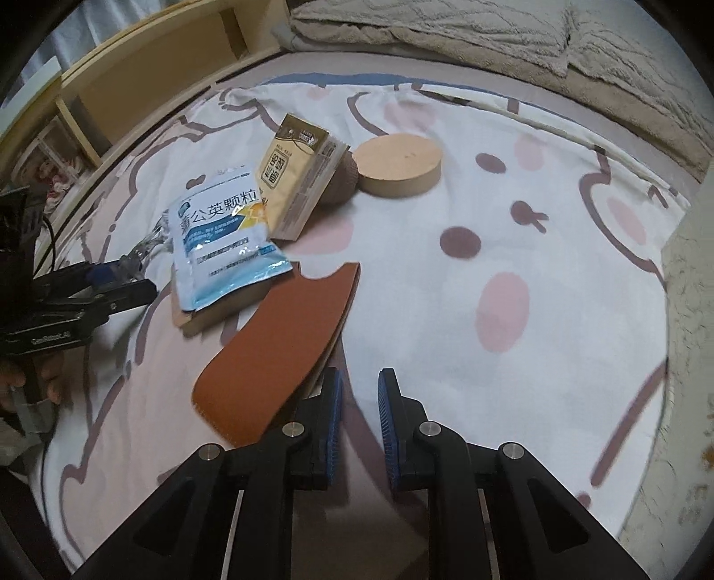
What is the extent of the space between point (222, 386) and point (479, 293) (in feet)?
0.418

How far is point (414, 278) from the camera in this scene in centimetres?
14.0

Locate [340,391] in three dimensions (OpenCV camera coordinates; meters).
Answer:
(-0.008, 0.034, 0.108)

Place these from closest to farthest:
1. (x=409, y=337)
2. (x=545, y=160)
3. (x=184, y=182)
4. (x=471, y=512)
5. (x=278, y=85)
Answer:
(x=471, y=512) < (x=409, y=337) < (x=545, y=160) < (x=184, y=182) < (x=278, y=85)

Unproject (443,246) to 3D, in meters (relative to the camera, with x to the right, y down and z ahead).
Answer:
(0.047, -0.034, 0.146)

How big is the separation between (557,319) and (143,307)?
0.889 feet

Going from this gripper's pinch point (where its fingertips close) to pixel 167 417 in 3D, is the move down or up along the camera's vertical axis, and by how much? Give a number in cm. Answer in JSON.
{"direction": "down", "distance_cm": 2.6}

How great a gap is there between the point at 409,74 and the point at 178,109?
0.543 m

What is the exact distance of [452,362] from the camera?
0.378 ft

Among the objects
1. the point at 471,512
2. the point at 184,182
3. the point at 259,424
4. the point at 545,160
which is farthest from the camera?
the point at 184,182

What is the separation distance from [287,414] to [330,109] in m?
0.298

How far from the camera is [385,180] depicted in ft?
0.539

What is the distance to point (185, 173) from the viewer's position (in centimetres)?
24.3

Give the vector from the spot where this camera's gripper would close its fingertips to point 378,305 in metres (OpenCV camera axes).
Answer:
(0.008, -0.037, 0.006)

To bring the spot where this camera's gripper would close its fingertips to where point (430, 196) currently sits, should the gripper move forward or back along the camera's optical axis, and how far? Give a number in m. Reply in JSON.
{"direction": "forward", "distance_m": 0.037}

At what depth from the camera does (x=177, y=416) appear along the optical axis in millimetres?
119

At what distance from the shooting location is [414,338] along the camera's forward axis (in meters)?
0.124

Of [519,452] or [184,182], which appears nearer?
[519,452]

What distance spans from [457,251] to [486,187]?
2.53 inches

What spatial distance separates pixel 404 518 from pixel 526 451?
0.058m

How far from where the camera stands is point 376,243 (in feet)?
0.509

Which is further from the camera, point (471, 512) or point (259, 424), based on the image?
point (259, 424)

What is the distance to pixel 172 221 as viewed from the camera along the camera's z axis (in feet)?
0.481

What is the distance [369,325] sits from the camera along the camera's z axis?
0.131 metres

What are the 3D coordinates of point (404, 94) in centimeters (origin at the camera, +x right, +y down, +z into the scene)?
(4.8, -22.7, 22.6)

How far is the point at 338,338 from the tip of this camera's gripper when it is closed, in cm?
2.4

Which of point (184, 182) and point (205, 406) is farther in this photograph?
point (184, 182)
